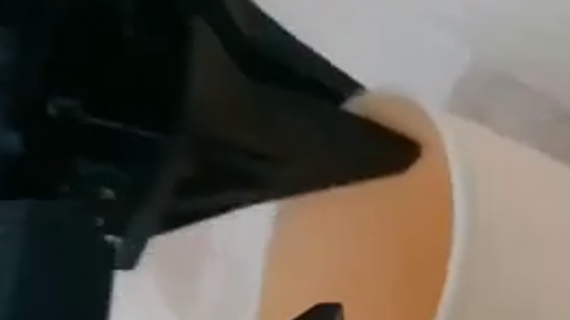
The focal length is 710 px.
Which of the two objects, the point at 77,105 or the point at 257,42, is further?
the point at 257,42

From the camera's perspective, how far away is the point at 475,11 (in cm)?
26.5

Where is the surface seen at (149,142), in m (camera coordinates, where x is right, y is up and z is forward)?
(-0.024, 0.003, 0.142)

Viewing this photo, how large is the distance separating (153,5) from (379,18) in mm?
157

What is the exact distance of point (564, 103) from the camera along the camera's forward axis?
0.232m

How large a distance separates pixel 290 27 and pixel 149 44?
0.629ft

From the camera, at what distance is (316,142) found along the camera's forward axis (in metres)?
0.171

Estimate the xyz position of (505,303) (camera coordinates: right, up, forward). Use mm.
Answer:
(44, -29, 134)

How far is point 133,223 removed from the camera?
0.153 meters

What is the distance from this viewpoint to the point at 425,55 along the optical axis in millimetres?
278

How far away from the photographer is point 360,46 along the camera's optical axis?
30.5 cm

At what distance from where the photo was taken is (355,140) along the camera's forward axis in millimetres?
176

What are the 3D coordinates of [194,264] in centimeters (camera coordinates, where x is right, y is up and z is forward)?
(-4.3, -5.3, 36.6)

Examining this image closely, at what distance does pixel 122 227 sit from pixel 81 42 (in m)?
0.037

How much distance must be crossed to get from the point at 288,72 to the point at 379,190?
1.54 inches

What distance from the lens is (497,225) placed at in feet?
0.446

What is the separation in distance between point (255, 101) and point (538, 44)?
5.03 inches

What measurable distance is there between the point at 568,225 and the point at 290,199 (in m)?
0.071

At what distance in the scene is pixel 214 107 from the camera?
0.152 meters
